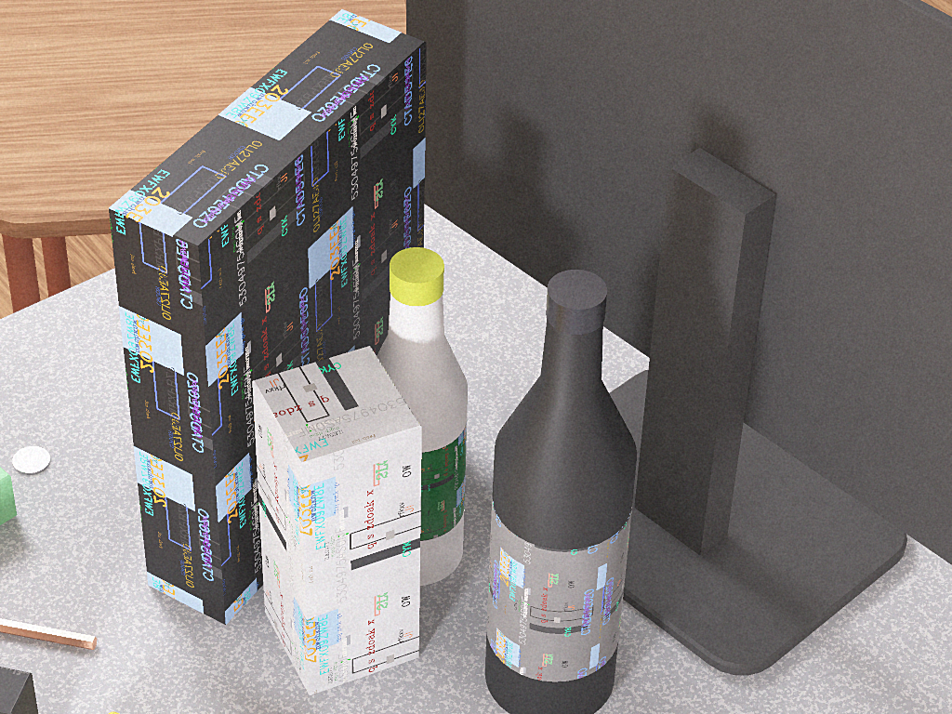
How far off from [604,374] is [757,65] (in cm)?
38.0

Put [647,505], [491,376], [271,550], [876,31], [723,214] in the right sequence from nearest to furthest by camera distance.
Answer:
1. [876,31]
2. [723,214]
3. [271,550]
4. [647,505]
5. [491,376]

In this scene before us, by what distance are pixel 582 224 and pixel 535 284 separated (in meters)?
0.224

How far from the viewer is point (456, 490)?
4.596ft

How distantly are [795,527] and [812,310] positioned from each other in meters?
0.211

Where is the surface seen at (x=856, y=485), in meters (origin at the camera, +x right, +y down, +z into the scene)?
(0.216, 0.073, 1.349)

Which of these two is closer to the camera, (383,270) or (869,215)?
(869,215)

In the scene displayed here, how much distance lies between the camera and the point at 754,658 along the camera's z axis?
139.2 centimetres

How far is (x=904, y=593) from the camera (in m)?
1.445

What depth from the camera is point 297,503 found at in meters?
1.276

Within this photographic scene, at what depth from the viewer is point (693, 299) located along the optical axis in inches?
52.53

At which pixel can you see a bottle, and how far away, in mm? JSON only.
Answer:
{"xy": [561, 521], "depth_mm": 1248}

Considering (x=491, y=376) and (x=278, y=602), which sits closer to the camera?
(x=278, y=602)

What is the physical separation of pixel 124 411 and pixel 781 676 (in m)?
0.459

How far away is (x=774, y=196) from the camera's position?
1279 millimetres

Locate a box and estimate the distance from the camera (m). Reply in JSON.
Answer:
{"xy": [339, 517], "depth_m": 1.286}

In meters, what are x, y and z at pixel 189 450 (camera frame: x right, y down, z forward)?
(-0.160, 0.052, 1.325)

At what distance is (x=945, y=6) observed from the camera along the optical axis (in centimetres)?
334.4

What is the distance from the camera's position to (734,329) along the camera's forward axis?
132.7 cm
